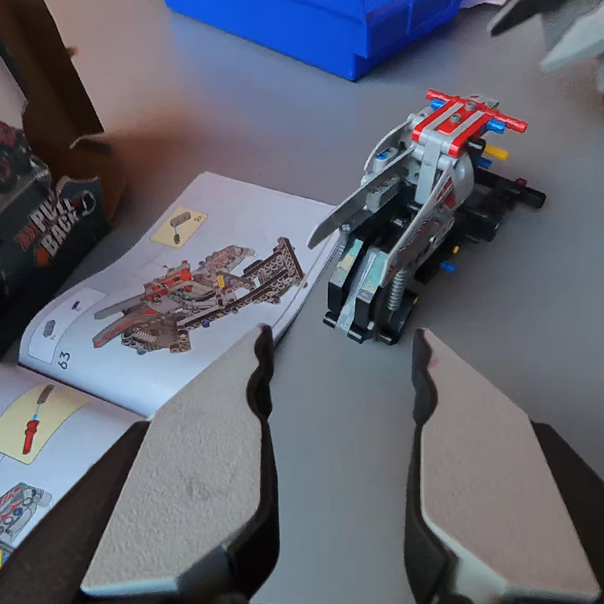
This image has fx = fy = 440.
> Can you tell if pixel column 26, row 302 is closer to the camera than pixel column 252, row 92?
Yes
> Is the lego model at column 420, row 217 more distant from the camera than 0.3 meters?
No
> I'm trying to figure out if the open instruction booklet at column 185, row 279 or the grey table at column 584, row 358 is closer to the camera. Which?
The grey table
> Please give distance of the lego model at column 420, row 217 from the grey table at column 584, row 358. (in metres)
Around 0.130 meters
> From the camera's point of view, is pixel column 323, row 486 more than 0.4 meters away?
No
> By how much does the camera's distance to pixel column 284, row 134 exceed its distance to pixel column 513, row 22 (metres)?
Around 0.096 meters
